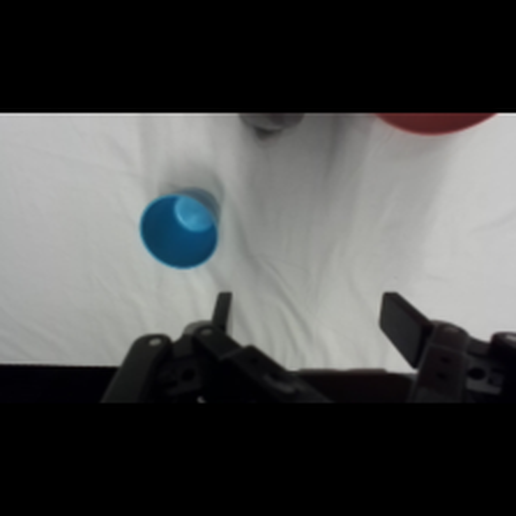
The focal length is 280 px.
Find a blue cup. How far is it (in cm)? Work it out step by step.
Pixel: (180, 229)
Opposite edges: (141, 229), (217, 229)
Apparent size = 217 - 141 = 76 px
Actual size ≈ 9.0 cm
Distance = focal length × actual size / apparent size = 280 × 9.0 / 76 = 33.2 cm
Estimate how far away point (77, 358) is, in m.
0.463
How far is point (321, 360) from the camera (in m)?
0.449
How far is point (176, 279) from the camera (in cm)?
39.5
